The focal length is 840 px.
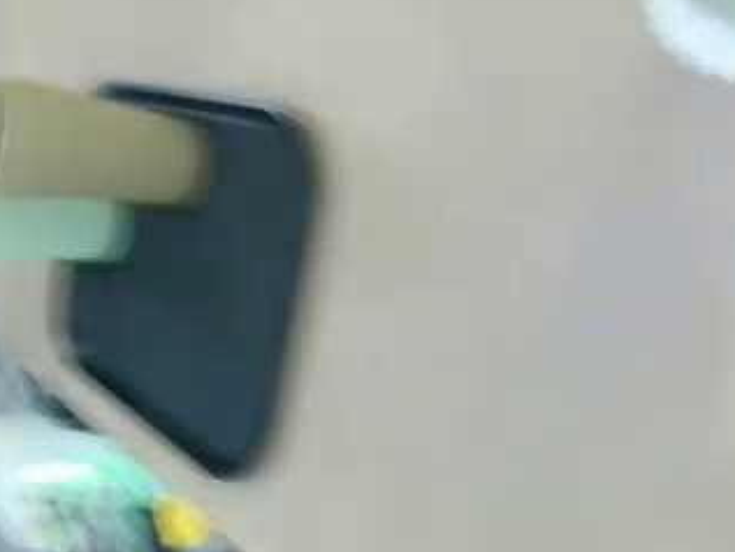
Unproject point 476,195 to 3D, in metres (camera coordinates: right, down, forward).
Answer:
(0.058, -0.043, 0.446)

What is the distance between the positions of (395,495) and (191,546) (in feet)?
1.525

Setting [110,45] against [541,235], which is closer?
[541,235]

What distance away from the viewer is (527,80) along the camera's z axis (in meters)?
0.427

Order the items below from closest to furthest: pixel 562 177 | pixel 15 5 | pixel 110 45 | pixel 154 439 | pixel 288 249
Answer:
pixel 562 177 < pixel 288 249 < pixel 154 439 < pixel 110 45 < pixel 15 5

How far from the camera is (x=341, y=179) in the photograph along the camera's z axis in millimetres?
521

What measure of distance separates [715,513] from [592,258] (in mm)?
132

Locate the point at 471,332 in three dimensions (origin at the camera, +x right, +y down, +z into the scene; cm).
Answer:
(5.5, 3.0, 44.4)

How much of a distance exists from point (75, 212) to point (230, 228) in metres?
0.166

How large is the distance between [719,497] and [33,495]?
881 mm

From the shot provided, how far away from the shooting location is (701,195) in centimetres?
35.8

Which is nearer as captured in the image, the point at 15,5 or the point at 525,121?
the point at 525,121

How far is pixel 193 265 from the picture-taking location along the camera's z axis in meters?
0.620

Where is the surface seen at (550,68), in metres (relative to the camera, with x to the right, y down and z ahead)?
(0.093, -0.107, 0.416)

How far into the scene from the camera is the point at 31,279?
849 mm

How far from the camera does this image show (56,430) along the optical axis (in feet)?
3.373

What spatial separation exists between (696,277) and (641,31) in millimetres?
121

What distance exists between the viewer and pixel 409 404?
47.2 cm

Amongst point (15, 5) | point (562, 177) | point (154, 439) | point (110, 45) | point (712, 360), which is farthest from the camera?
point (15, 5)

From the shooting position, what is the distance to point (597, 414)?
387 millimetres

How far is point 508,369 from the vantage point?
1.400 ft

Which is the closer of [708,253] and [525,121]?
[708,253]

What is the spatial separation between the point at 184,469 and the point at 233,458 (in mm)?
72
